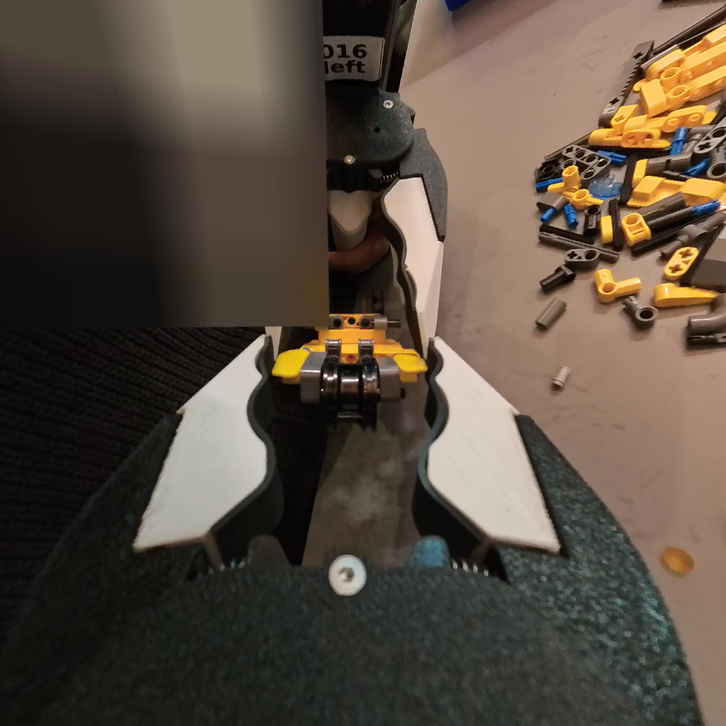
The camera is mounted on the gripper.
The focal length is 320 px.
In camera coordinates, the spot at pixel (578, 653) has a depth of 4.4 cm.
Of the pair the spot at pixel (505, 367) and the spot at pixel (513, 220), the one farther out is the spot at pixel (513, 220).
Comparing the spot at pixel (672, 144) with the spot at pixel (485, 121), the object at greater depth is the spot at pixel (485, 121).
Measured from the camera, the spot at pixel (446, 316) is 21.9 cm away.
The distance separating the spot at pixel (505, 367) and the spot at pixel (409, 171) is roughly 12.2 cm.
